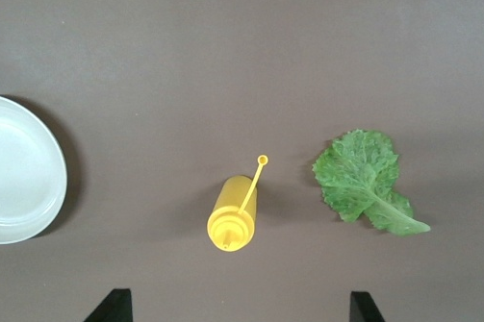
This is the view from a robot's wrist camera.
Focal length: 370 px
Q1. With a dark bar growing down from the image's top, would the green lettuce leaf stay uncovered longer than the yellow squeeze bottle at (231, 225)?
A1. No.

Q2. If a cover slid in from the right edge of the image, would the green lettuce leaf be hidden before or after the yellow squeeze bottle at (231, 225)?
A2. Before.

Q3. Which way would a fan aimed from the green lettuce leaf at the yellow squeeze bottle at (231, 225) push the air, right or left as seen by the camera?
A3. Left.

